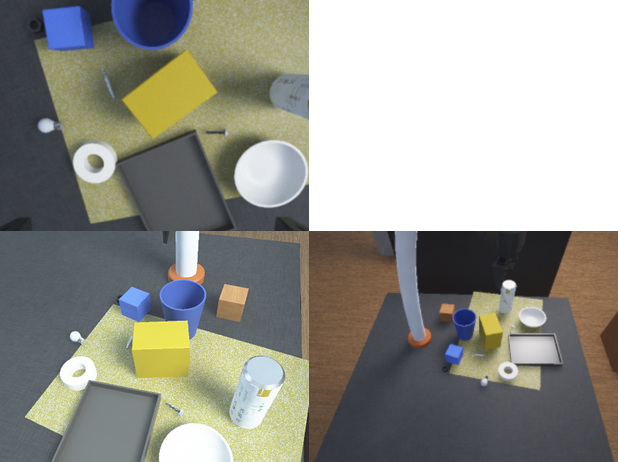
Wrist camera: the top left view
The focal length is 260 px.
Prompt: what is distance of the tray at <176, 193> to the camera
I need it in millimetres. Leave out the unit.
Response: 418

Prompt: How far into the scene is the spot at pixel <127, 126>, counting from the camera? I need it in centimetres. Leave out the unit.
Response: 40.4

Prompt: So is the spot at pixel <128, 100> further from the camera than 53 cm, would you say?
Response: Nope.

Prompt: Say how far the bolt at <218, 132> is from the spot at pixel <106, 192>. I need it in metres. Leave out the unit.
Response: 0.207

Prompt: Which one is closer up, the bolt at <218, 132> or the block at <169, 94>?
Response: block

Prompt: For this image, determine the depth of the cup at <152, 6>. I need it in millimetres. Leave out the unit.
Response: 366

